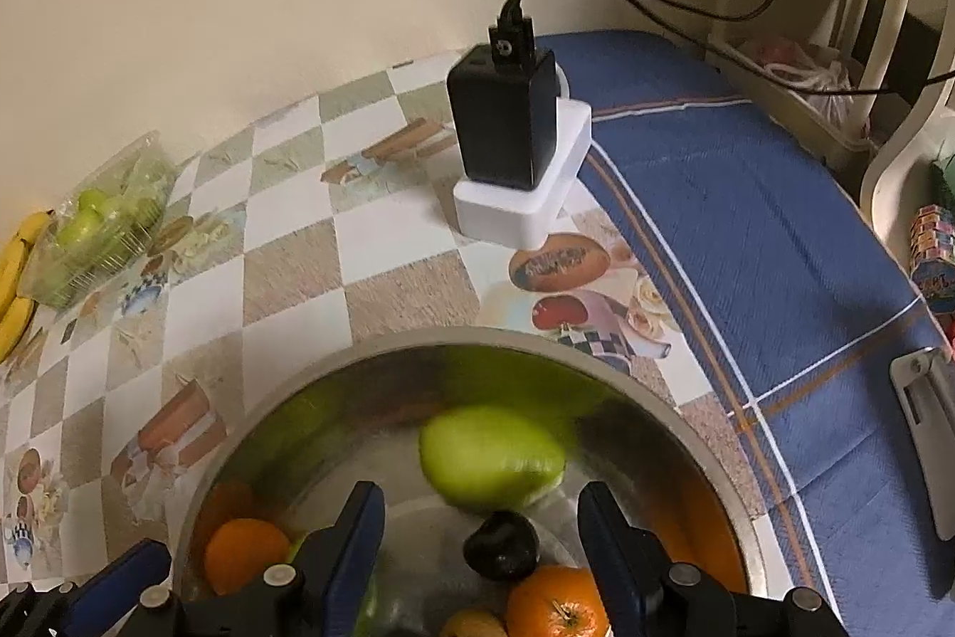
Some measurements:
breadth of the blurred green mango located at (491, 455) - 3.8 cm
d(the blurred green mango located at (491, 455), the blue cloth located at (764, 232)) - 21.1 cm
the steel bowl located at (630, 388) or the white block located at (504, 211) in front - the steel bowl
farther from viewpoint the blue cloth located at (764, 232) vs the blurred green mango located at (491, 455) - the blue cloth
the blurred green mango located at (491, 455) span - 5.3 cm
